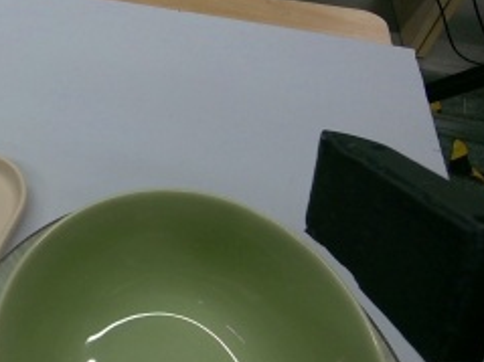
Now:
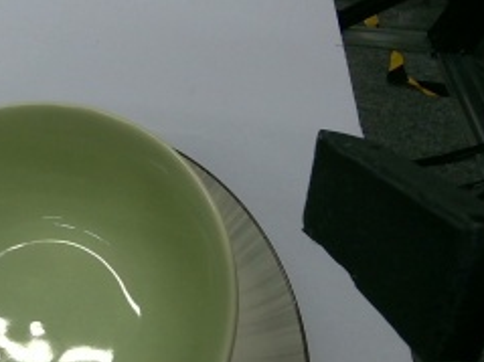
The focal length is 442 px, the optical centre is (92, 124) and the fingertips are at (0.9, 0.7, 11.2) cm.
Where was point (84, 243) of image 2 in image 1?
[192, 316]
